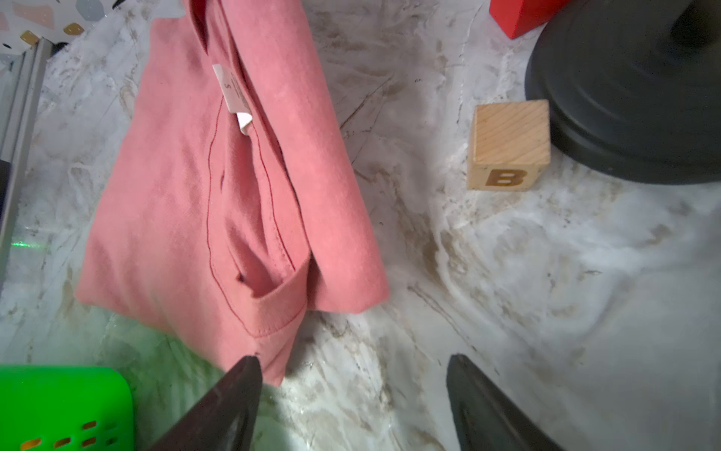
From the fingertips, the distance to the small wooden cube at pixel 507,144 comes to 108 millimetres.
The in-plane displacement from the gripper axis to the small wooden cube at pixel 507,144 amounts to 66 millimetres right and 67 millimetres up.
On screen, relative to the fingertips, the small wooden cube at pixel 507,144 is higher.
